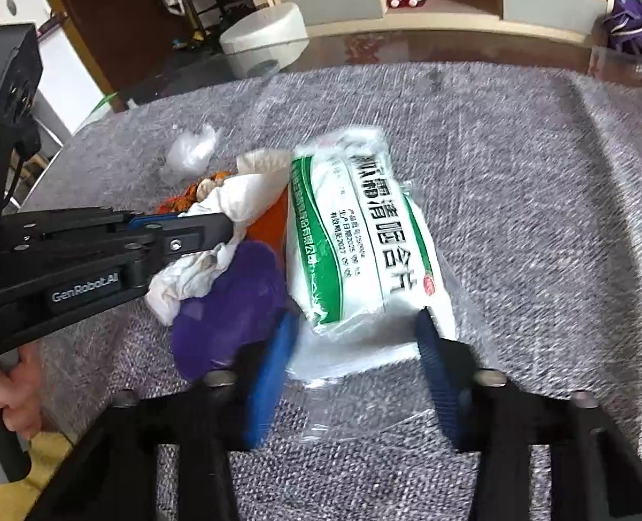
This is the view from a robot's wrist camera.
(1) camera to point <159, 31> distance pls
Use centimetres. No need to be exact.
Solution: about 166 centimetres
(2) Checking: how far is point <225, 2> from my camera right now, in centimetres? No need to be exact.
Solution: about 148 centimetres
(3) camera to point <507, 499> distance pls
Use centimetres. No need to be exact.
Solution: about 4 centimetres
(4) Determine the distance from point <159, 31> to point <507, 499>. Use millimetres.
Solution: about 2565 millimetres
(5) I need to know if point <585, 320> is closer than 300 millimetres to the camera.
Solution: yep
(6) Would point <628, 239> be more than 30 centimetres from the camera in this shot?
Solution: nope
